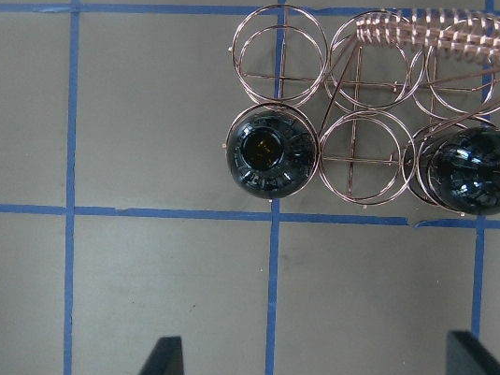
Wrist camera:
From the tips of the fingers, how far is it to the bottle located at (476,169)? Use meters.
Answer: About 0.219 m straight-line.
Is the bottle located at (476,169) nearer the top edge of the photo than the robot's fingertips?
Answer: Yes.
